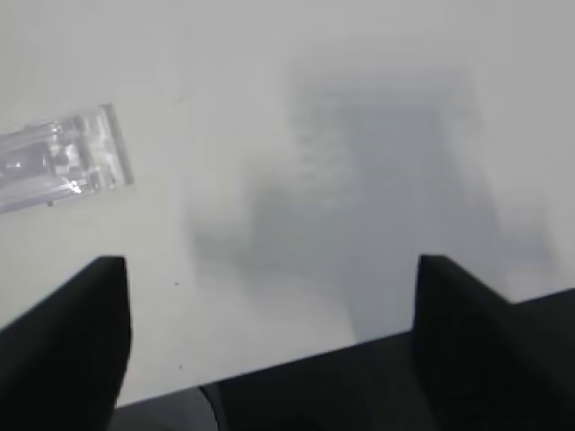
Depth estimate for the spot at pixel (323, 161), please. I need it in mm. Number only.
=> 271
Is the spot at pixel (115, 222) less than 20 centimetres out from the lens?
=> no
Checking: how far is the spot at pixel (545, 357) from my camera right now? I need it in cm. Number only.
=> 8.2
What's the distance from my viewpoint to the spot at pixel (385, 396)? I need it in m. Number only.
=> 0.286
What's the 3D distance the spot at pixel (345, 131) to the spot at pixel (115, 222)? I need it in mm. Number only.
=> 115
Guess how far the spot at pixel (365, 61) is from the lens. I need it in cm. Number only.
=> 27.0
